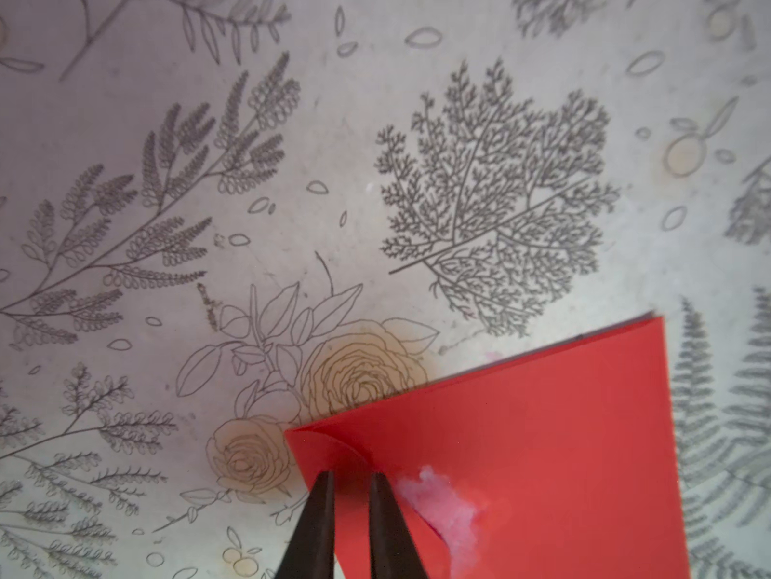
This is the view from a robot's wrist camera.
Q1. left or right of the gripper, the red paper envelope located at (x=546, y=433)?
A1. Right

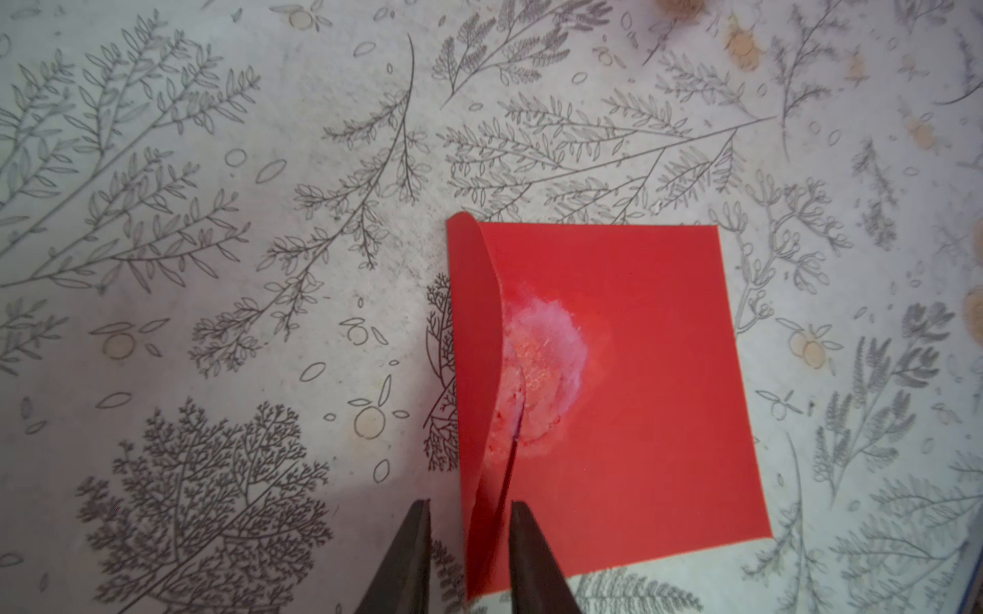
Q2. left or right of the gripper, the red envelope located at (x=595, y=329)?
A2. Right

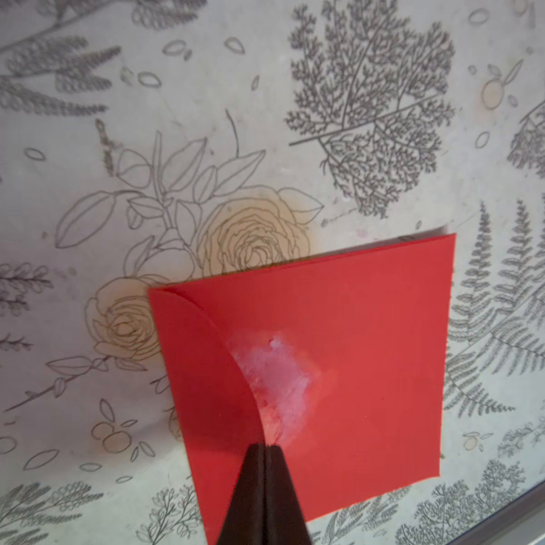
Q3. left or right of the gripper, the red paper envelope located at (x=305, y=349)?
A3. Right

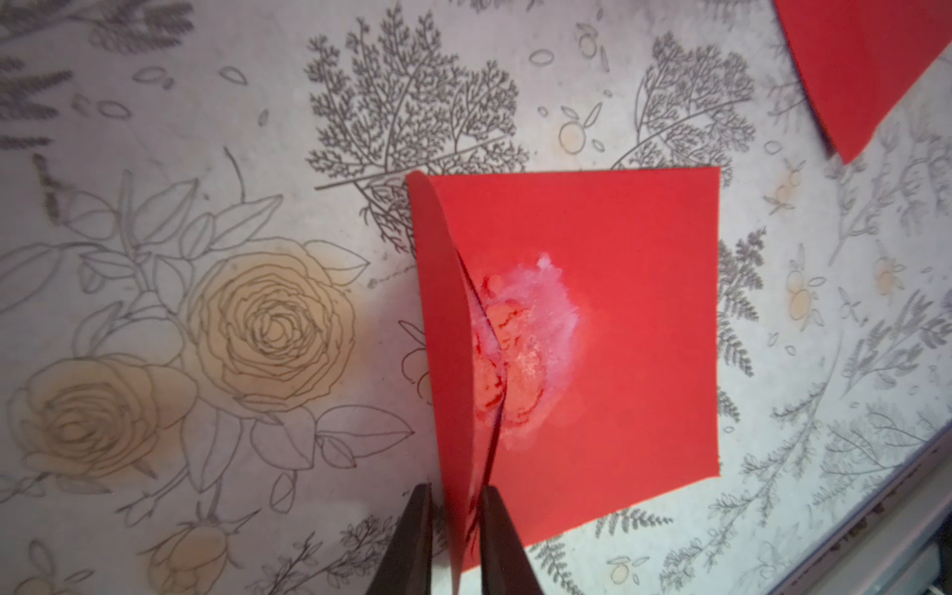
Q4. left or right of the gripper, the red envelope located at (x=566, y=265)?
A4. Right

